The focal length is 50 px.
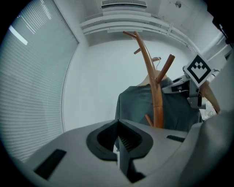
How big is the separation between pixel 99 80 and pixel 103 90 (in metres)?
0.159

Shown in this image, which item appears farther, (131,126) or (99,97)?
(99,97)

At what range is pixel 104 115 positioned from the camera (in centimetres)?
61.9

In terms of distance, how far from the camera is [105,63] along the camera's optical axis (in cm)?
76.5

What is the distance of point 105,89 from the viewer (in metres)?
0.685

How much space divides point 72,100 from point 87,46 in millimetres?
1109

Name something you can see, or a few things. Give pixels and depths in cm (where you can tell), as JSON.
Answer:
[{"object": "rack", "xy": [150, 73], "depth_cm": 15.1}, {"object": "garment", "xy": [137, 107]}]

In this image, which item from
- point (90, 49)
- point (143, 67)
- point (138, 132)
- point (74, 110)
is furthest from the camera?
point (90, 49)

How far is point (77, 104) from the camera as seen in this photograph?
0.641m

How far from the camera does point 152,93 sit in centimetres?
14.5

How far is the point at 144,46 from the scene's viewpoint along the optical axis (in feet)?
0.559

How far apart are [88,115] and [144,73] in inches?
36.32

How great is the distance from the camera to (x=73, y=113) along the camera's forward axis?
1.841ft

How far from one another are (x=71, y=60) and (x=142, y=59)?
100.0cm

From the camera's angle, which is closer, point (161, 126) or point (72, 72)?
point (161, 126)

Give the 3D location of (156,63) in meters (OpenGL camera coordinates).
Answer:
(0.595, 0.434, -0.679)

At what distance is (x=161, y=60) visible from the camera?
68.5 cm

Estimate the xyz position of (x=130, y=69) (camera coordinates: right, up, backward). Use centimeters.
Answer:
(18.4, 30.8, -70.5)
